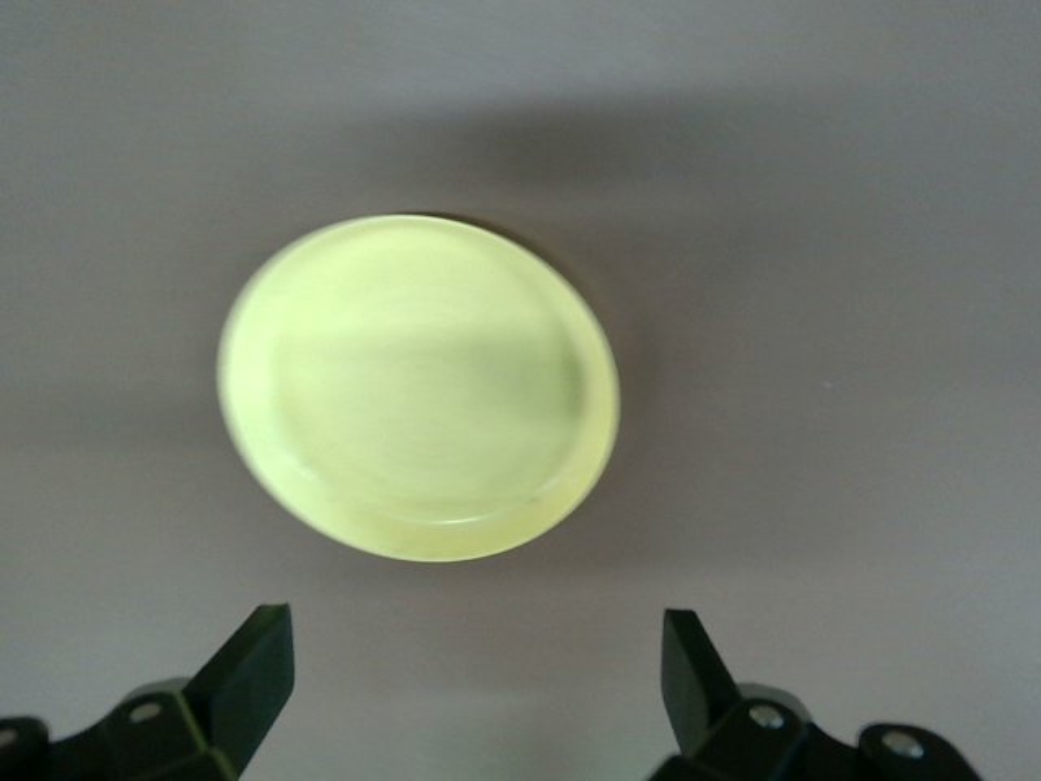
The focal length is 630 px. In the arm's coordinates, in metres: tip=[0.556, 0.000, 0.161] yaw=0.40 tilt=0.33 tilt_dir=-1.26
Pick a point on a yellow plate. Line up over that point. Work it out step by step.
Yellow plate: at (417, 378)
Where the gripper would land: (508, 374)
Offset right in the picture ≈ -0.045 m
Offset up in the picture ≈ -0.003 m
Picture right, in the arm's axes = (cos(yaw), sin(yaw)) = (cos(0.40), sin(0.40)) = (0.921, 0.389)
Picture up, in the arm's axes = (-sin(yaw), cos(yaw)) = (-0.389, 0.921)
Move = offset right × picture right + offset up × picture up = -0.045 × (0.921, 0.389) + (-0.003) × (-0.389, 0.921) = (-0.040, -0.020) m
Goal = tip + move = (0.556, 0.000) + (-0.040, -0.020) = (0.516, -0.020) m
Distance to move = √((-0.040)² + (-0.020)²) = 0.045 m
Already lined up (within 0.02 m)? 0.045 ≥ 0.02, so no
